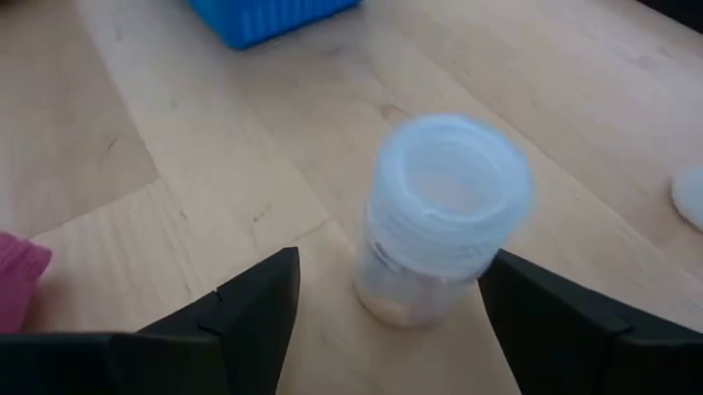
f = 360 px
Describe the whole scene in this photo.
A small translucent container with a round lid stands on a light wooden surface, between two black gripper fingers. Part of a blue plastic object shows at the top, with something pink at the left edge and something white at the right edge. The view is slightly blurry.

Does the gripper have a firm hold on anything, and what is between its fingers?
It doesn't appear to have a firm hold on anything, but a small lidded container is between its open fingers.

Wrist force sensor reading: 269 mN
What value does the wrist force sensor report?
The wrist force sensor reports 269 mN.

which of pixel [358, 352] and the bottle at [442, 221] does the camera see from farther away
Pixel [358, 352]

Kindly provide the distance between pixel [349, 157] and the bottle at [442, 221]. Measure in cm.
8.8cm

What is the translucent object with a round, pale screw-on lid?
A small plastic bottle or jar

